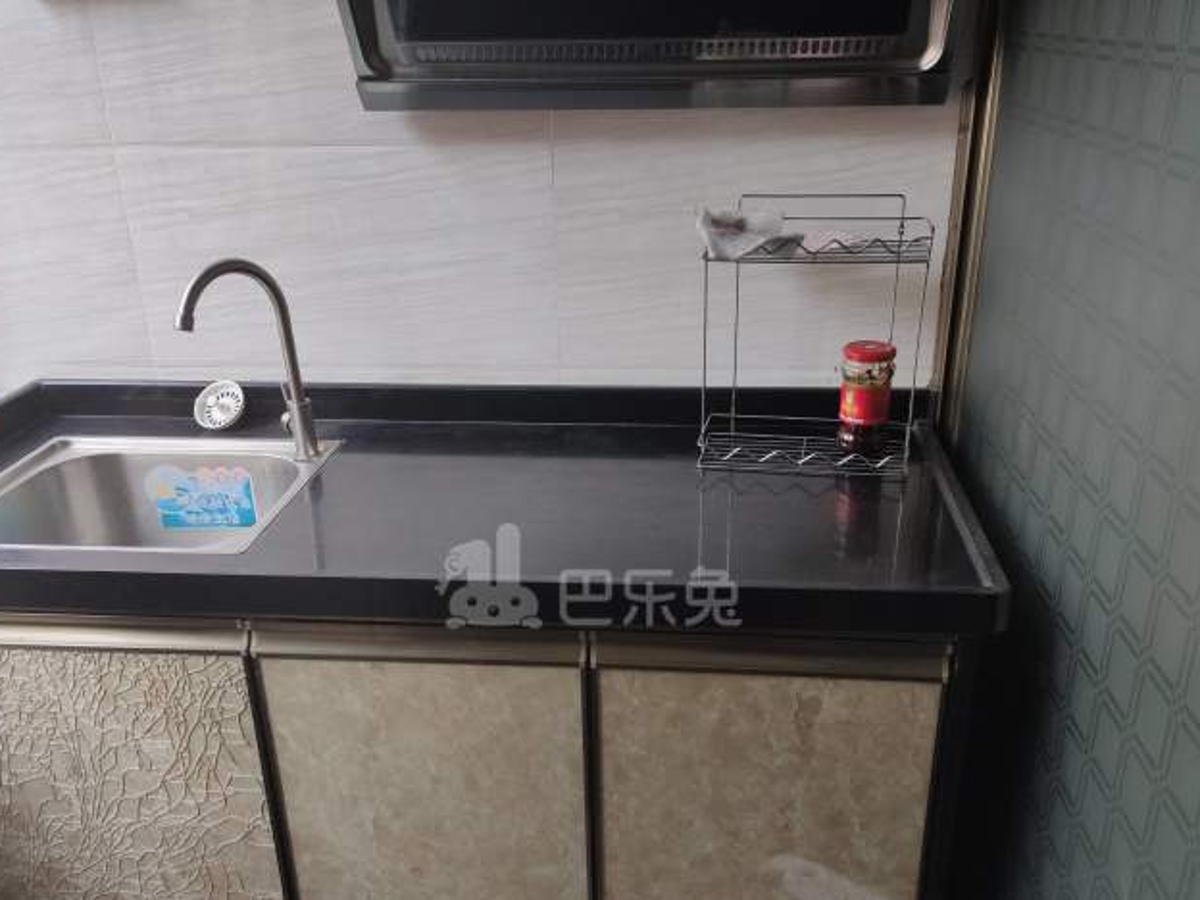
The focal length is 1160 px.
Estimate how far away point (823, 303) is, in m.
1.372
